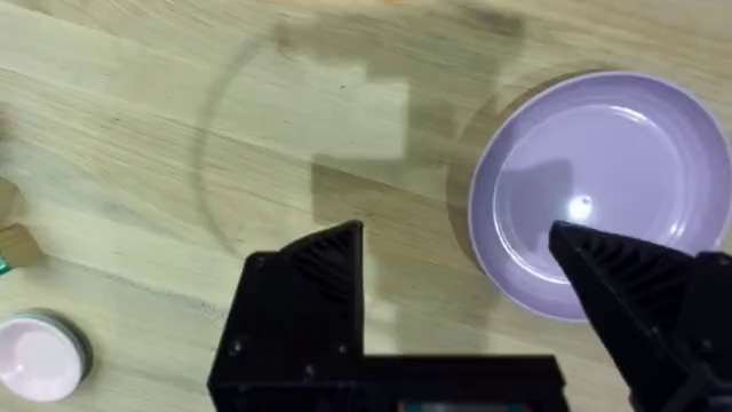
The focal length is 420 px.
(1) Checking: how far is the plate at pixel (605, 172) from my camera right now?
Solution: I'd say 30.0 cm.
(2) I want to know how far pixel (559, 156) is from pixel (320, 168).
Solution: About 17.3 cm apart.
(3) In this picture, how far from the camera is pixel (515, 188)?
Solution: About 30.6 cm.
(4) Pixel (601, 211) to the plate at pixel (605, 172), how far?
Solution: The distance is about 2.9 cm.
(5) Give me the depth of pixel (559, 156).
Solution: I'd say 29.9 cm.
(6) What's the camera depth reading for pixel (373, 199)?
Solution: Its depth is about 31.4 cm.
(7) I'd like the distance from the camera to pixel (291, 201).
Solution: Its depth is about 31.8 cm.
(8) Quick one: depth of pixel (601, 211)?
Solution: It's about 30.7 cm away.
